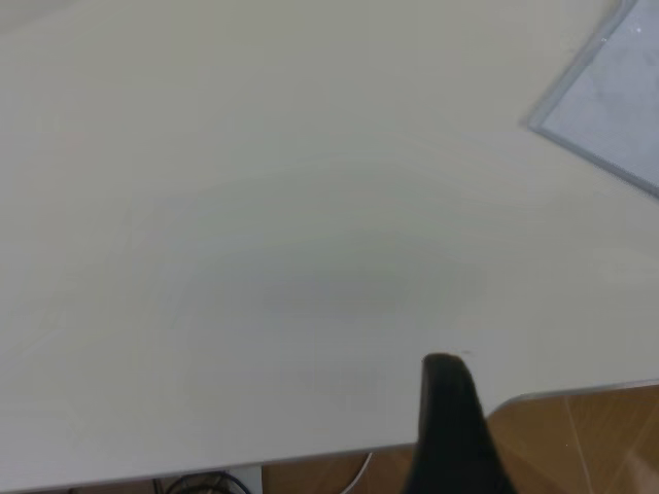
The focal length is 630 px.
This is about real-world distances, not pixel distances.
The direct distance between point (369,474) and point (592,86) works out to 85.6 cm.
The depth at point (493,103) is 57.1 cm.
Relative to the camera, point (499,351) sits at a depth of 47.1 cm.
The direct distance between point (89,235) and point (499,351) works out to 34.4 cm.
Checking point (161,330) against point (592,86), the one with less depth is point (161,330).
